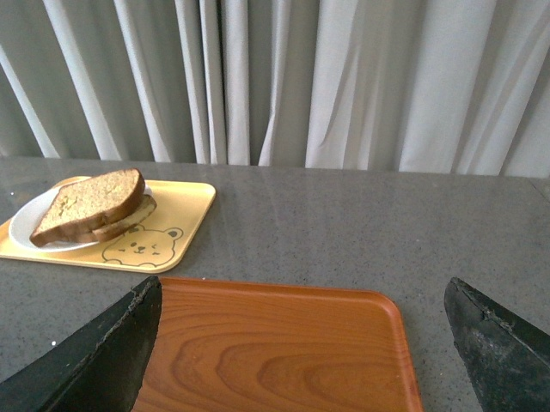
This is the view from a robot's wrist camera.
**What left/right and up/down correction puts the wooden tray at (241, 347) dead ahead of the jaws?
[A] 4.2 cm left, 22.7 cm up
[B] 4.2 cm right, 22.7 cm down
[C] 4.2 cm right, 22.7 cm up
[D] 4.2 cm left, 22.7 cm down**
[D] 4.2 cm left, 22.7 cm down

**How far is it, along the gripper's heading, from the fingertips to the wooden tray at (241, 347)?
[A] 7.6 cm
[B] 15.6 cm**
[B] 15.6 cm

